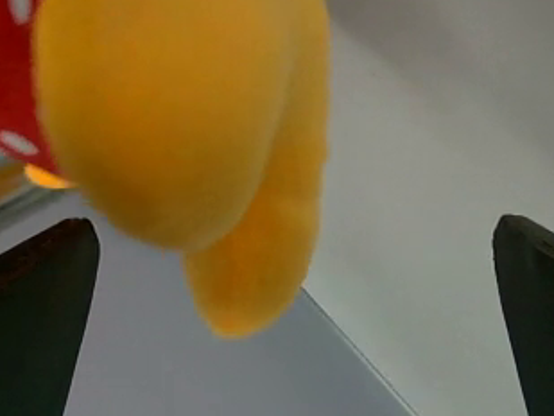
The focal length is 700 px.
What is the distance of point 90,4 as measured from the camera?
10.1cm

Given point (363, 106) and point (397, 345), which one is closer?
point (363, 106)

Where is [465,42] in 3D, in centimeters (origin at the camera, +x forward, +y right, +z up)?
(22.0, 6.0, 5.3)

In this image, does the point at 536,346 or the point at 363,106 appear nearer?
the point at 536,346

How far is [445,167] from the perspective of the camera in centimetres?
25.2

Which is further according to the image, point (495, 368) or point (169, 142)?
point (495, 368)

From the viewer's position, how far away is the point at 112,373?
1.266 ft

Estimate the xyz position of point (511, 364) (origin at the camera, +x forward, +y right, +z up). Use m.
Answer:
(0.279, 0.092, -0.061)

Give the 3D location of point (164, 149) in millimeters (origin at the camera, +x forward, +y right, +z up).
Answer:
(100, -16, 8)

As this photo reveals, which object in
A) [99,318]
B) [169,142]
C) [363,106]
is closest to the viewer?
[169,142]

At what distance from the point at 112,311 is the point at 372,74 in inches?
8.78

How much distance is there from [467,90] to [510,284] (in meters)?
0.105

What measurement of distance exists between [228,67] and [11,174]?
175mm

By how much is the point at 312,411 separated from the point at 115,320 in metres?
0.123

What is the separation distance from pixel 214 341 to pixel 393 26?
0.782 feet

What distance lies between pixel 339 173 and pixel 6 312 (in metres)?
0.201

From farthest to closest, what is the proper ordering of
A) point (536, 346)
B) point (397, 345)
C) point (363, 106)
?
point (397, 345)
point (363, 106)
point (536, 346)

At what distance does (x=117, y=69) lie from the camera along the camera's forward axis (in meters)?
0.099

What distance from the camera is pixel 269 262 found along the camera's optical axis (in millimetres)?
141

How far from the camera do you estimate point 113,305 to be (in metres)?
0.405

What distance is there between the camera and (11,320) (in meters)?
0.109

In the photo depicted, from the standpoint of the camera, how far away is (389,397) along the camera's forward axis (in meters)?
0.413

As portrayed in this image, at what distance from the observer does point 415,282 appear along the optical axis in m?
0.294
